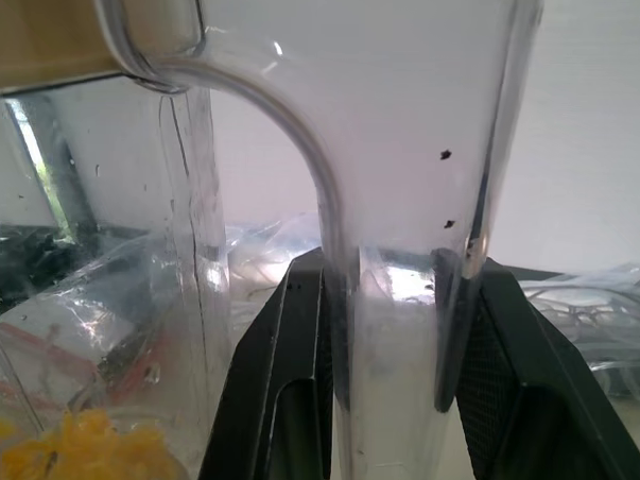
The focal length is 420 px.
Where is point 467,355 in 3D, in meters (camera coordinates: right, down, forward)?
(0.026, 0.020, 0.073)

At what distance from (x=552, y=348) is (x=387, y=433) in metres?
0.04

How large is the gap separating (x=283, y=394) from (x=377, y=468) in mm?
46

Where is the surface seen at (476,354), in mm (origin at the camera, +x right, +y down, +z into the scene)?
(26, 19, 70)

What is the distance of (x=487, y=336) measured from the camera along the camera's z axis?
66mm

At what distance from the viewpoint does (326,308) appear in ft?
0.24

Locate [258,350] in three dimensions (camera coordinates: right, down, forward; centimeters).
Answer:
(-0.9, 1.7, 6.4)

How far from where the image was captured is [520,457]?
62 millimetres

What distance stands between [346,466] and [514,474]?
42 mm

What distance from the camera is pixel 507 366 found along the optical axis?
0.06 meters

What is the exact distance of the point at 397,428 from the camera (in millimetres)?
85

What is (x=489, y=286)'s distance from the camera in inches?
2.80

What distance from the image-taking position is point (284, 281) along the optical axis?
0.07m

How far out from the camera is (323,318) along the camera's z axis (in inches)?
2.74

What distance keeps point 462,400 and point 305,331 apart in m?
0.03

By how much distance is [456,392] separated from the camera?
3.05 inches
